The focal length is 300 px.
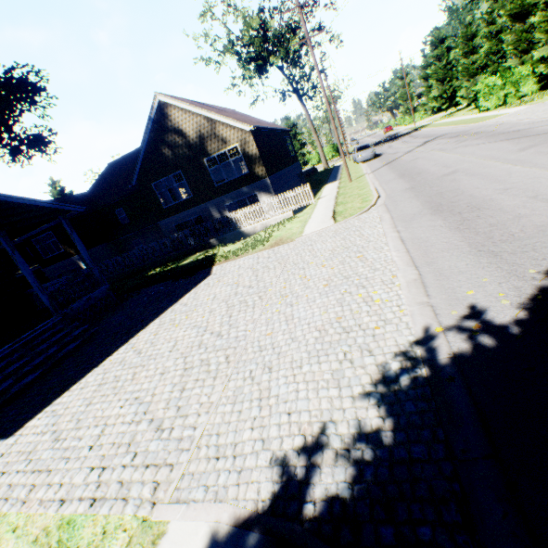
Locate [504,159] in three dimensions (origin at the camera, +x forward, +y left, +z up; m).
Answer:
(11.34, -8.91, 4.45)

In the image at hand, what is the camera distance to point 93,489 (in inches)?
164

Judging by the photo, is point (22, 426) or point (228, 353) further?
point (22, 426)

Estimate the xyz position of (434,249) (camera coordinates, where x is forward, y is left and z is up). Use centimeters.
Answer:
(670, -364, 55)

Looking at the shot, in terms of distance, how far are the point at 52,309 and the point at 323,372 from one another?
37.3ft

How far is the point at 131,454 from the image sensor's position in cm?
449

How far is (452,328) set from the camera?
425 cm

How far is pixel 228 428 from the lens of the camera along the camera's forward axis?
13.7ft

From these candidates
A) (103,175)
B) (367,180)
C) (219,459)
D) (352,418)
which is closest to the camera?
(352,418)

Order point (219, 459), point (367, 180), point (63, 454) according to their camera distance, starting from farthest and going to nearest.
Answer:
point (367, 180) > point (63, 454) > point (219, 459)

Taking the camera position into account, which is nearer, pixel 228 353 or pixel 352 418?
pixel 352 418

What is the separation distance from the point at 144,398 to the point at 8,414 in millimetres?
4587

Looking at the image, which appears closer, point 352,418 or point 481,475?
point 481,475

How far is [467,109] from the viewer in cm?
4189

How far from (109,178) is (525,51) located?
46.8m

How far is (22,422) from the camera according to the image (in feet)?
22.4

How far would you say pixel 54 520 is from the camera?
3.95 meters

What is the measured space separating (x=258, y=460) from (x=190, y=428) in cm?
149

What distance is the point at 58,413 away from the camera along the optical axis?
259 inches

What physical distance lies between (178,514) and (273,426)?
135 cm

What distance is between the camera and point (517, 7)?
96.2 feet

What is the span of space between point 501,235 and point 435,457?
5.25 m

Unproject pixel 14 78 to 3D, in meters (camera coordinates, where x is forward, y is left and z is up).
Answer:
(25.30, 22.10, 16.68)
